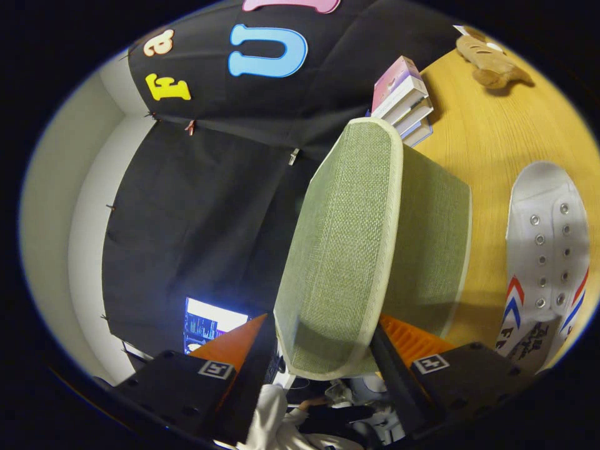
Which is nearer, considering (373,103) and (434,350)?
(434,350)

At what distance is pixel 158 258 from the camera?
91.9 centimetres

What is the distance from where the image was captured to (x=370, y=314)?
0.336 ft

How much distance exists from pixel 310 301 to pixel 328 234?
0.160 ft

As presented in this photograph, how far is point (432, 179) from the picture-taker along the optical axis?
0.18 m

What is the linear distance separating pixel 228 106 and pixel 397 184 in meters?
1.08

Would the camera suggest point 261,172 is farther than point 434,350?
Yes

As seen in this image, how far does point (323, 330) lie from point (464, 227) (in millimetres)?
198

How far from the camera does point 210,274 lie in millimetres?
962

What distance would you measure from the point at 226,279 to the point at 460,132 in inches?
43.34

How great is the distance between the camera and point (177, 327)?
2.901 ft

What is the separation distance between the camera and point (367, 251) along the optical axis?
11.1 cm

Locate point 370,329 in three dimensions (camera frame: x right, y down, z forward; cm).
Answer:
(4.1, 7.1, 10.1)

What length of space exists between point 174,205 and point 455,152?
117.8cm

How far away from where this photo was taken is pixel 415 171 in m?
0.17

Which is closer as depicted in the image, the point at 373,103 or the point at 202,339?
the point at 373,103

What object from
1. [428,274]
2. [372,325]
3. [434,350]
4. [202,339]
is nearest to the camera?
[434,350]

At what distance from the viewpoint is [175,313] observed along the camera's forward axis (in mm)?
897

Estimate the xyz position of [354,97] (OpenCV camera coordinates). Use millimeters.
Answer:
(203, -597, 658)

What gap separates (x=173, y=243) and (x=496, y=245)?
47.14 inches

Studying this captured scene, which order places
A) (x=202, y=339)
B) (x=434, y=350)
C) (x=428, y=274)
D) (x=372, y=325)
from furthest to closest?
(x=202, y=339) → (x=428, y=274) → (x=372, y=325) → (x=434, y=350)

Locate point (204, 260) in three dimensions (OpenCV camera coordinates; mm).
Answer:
(-496, 205, 965)

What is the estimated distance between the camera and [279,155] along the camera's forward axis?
1074 mm
